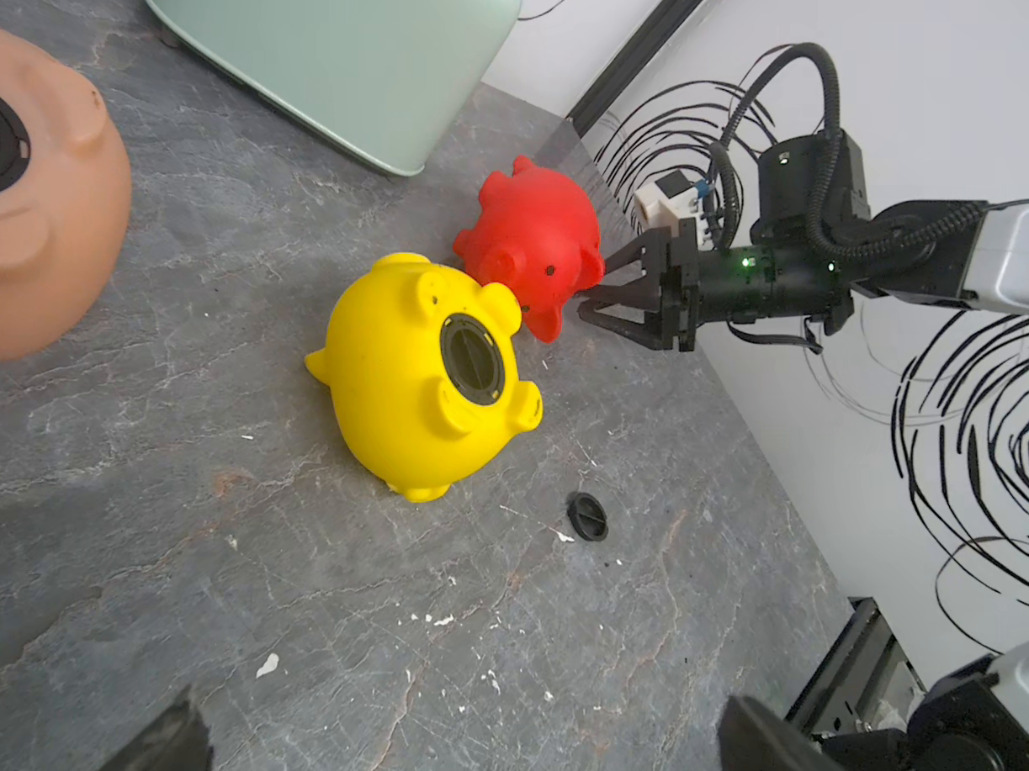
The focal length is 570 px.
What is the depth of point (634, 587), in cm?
42.1
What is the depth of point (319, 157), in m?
0.439
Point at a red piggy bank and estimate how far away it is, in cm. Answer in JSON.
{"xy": [530, 244], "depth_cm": 42.8}
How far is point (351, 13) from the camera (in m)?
0.367
